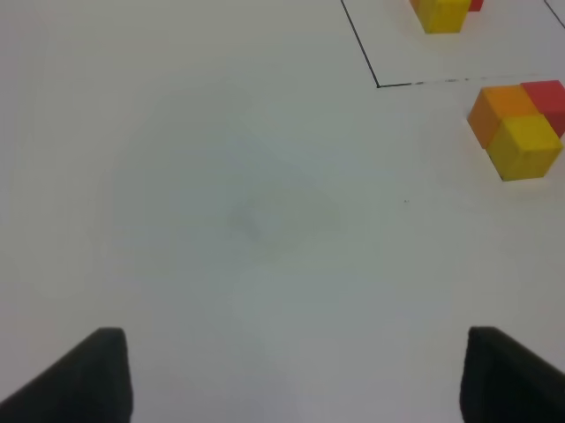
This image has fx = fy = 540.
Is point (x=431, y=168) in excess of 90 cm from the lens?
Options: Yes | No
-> No
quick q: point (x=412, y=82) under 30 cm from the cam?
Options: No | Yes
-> No
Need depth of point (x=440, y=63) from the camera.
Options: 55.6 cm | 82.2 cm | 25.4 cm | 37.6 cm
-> 55.6 cm
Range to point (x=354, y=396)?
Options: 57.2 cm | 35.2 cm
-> 35.2 cm
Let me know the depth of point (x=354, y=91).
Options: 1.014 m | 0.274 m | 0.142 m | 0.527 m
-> 0.527 m
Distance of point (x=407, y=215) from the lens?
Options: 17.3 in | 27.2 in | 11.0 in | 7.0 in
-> 17.3 in
